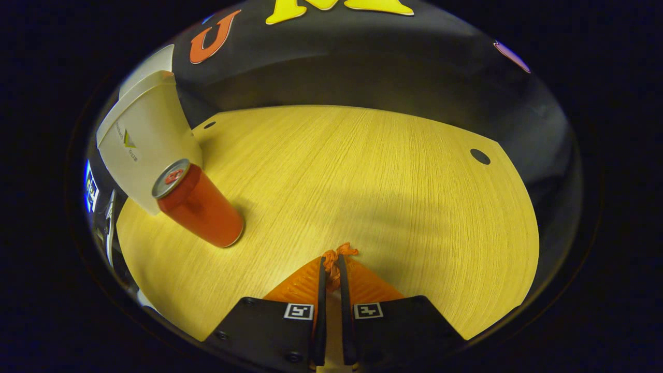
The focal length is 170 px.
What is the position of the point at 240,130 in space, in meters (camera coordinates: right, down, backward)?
(-0.237, -0.180, -0.353)

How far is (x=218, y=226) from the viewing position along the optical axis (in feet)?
0.446

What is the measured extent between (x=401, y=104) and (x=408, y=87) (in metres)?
0.062

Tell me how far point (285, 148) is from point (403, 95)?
30.9cm

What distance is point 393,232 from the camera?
6.53 inches

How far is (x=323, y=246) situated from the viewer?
0.162 meters

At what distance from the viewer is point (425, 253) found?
145 millimetres

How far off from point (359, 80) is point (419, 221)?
0.363 meters

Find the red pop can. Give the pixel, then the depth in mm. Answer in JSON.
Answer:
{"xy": [199, 204], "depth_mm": 109}

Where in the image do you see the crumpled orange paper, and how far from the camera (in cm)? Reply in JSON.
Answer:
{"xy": [333, 256], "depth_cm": 14.4}

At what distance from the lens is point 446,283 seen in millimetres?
117

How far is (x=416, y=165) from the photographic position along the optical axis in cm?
23.1

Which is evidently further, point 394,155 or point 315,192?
point 394,155

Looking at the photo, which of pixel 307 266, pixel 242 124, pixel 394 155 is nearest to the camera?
pixel 307 266

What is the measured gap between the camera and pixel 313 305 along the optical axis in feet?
0.218

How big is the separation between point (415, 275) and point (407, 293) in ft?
0.076

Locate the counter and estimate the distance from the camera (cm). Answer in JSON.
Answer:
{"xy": [388, 182], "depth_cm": 21.2}

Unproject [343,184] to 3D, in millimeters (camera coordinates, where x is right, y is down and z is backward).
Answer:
(14, -10, -214)

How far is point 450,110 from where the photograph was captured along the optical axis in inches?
11.11

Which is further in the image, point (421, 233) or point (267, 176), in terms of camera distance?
point (267, 176)
